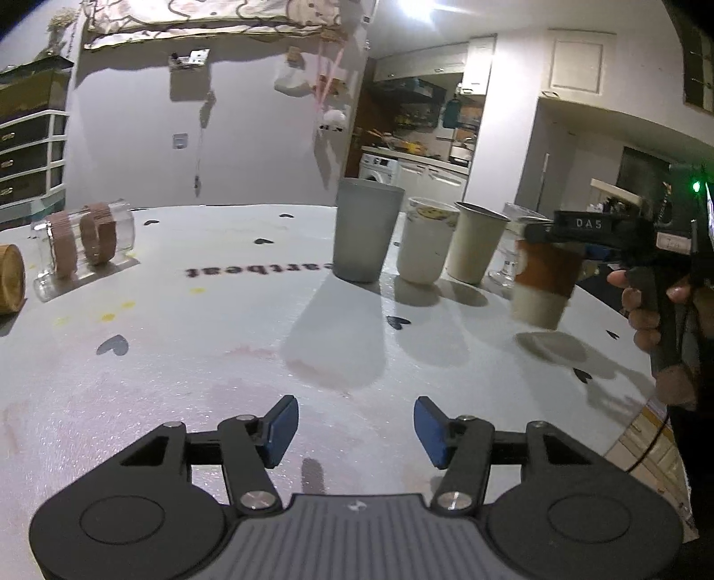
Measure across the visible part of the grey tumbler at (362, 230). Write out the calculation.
Real size ≈ 6.3 cm
Edges: (336, 224), (390, 238)
Size in the image = √((390 − 336)² + (238 − 224)²) = 56 px
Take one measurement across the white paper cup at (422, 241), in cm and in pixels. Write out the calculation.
Real size ≈ 5.8 cm
Edges: (402, 236), (449, 248)
Size in the image = √((449 − 402)² + (248 − 236)²) = 49 px
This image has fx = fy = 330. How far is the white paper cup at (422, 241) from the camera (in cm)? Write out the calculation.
Distance from the camera = focal length × real size / size in the image = 330 × 5.8 / 49 = 39.1 cm
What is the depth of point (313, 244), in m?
0.477
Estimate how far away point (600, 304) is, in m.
0.530
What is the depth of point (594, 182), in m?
1.290
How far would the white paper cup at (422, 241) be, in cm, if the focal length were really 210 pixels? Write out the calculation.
Distance from the camera = focal length × real size / size in the image = 210 × 5.8 / 49 = 24.9 cm
